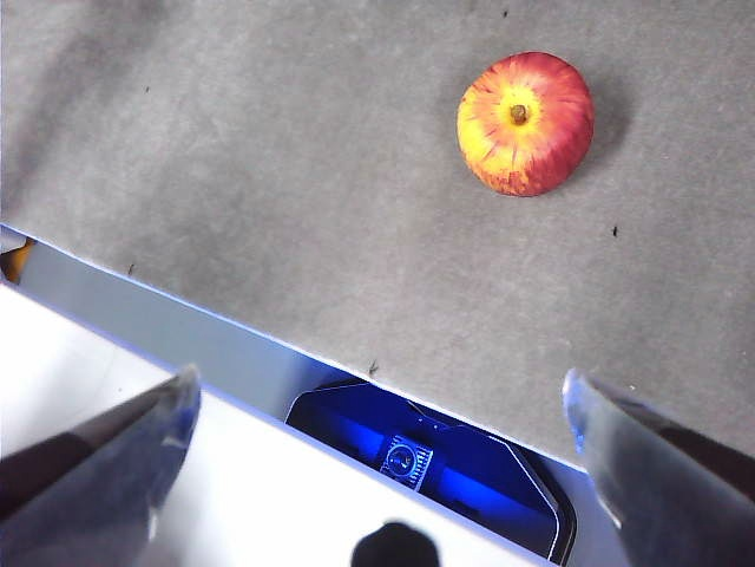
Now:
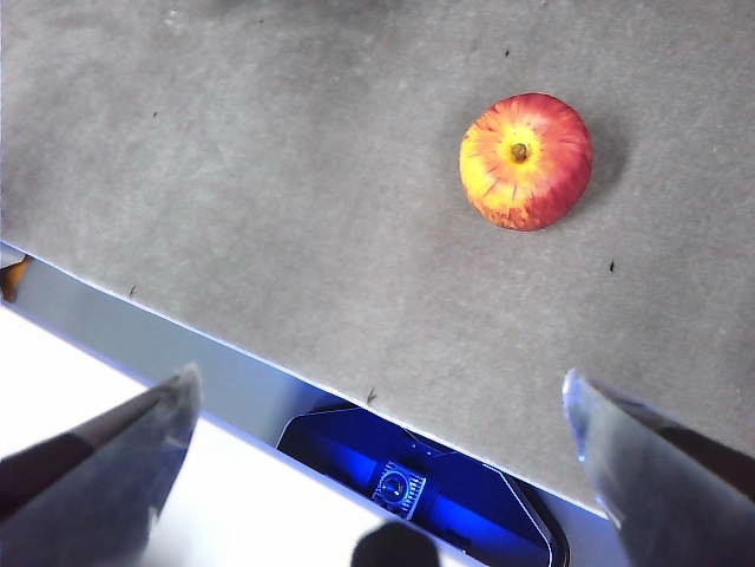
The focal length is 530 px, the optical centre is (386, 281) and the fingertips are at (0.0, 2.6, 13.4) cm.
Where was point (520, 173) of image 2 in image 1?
[520, 136]
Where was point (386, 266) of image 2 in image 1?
[385, 237]
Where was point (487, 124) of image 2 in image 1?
[485, 86]
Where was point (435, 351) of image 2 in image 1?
[437, 321]
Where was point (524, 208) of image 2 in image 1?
[524, 172]
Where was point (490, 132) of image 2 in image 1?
[488, 94]
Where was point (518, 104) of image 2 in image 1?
[516, 64]
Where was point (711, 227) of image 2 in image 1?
[717, 188]
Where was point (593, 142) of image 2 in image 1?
[595, 103]
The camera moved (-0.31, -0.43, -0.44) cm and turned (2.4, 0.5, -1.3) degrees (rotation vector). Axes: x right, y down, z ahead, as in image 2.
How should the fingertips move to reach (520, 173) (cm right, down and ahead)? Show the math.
Same point in image 1: (520, 136)
Lens distortion: small
Without the rotation = (520, 136) rotated by (-2.4, -0.5, 1.3) degrees = (517, 163)
Disparity in y = 163 - 173 = -10 px
Pixels from centre = 163 - 281 = -118 px
Depth = (focal length * move down - pixels from centre * move ahead) / disparity = (530 * (-0.43) - (-118) * (-0.44)) / (-10) = (-227.9 - 51.92) / (-10) = -279.82 / (-10) = 28.0 cm
Right of the camera = (x - centre x) * depth / focal length = (520 - 386) * 28.0 / 530 = 7.1 cm
Down from the camera = (y - centre y) * depth / focal length = (173 - 281) * 28.0 / 530 = -5.7 cm
Offset = (right, down, depth) - fingertips = (7.1, -5.7, 28.0) - (0.0, 2.6, 13.4) = (7.1, -8.3, 14.6) cm
Between the fingers? no
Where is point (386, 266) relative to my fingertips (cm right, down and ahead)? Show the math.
Same point in image 1: (385, 237)
Lens distortion: small
Without the rotation = (385, 237) rotated by (-2.4, -0.5, 1.3) degrees = (381, 259)
Disparity in y = 259 - 266 = -7 px, too small to triangulate
Depth ≈ 35.4 cm
Right of the camera = (x - centre x) * depth / focal length = (386 - 386) * 35.4 / 530 = 0.0 cm
Down from the camera = (y - centre y) * depth / focal length = (266 - 281) * 35.4 / 530 = -1.0 cm
Offset = (right, down, depth) - fingertips = (0.0, -1.0, 35.4) - (0.0, 2.6, 13.4) = (0.0, -3.6, 22.0) cm
Between the fingers? no
